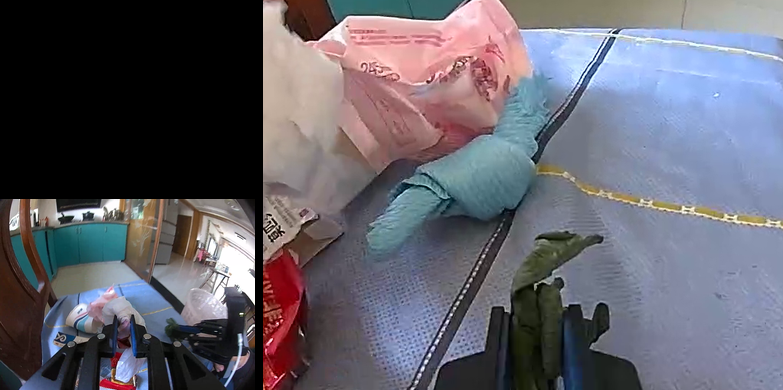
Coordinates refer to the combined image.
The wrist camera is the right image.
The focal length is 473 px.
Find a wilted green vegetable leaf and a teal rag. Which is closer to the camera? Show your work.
Wilted green vegetable leaf: pixel (537, 295), depth ≈ 12.1 cm
Teal rag: pixel (468, 181), depth ≈ 21.4 cm
Depths: 12.1 < 21.4
Closer to the camera: wilted green vegetable leaf
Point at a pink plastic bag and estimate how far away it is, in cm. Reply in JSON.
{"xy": [431, 73], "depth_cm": 22.7}
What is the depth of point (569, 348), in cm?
9.9
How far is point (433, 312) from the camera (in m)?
0.20
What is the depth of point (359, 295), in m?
0.21
